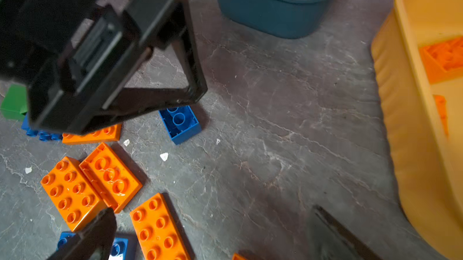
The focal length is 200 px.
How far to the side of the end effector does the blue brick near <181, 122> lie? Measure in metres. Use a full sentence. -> The lateral shift required before the jaws line up with the blue brick near <181, 122> is 0.027 metres left.
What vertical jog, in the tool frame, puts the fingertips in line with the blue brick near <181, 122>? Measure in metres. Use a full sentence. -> The up/down offset of the blue brick near <181, 122> from the tool axis, in the end effector's frame, is 0.022 metres down.
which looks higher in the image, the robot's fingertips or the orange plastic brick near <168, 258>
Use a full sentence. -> In the image, the robot's fingertips appear higher than the orange plastic brick near <168, 258>.
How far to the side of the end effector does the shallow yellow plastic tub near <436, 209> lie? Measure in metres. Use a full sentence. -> The lateral shift required before the jaws line up with the shallow yellow plastic tub near <436, 209> is 0.149 metres right.
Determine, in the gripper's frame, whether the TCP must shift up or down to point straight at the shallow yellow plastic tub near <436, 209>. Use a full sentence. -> To aim directly at the shallow yellow plastic tub near <436, 209>, the end effector must shift, in its own frame, down.
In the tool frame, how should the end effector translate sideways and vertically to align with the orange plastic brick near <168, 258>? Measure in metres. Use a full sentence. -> The sideways and vertical offset from the gripper's axis to the orange plastic brick near <168, 258> is 0.032 metres left and 0.091 metres down.
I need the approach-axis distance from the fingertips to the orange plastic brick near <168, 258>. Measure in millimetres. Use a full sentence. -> The gripper's remaining advance to be level with the orange plastic brick near <168, 258> is 31 millimetres.
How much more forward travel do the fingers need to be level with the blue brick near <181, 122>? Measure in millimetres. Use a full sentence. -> Projected onto the approach axis, the distance from the fingertips to the blue brick near <181, 122> comes to 121 millimetres.
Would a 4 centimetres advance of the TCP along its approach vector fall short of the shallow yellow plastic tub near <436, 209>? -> no
